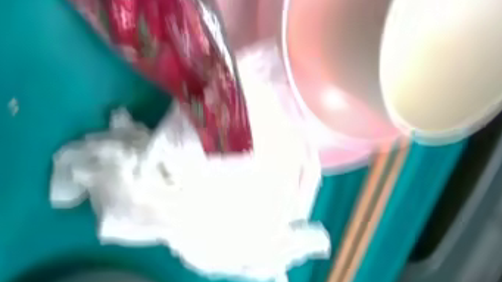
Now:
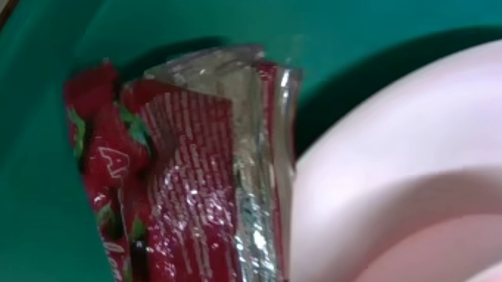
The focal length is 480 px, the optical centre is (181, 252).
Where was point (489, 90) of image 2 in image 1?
out of view
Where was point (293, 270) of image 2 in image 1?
out of view
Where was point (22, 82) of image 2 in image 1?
out of view
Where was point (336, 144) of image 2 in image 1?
out of view
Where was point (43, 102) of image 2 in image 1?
out of view
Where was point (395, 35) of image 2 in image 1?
out of view
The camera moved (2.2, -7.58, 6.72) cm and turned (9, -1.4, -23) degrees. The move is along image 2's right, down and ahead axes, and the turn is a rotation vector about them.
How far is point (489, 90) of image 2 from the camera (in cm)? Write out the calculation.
In image 1: out of view, so can't triangulate
Depth by eye ≈ 15.0 cm
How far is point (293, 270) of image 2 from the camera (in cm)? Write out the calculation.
In image 1: out of view, so can't triangulate
Depth by eye ≈ 17.1 cm
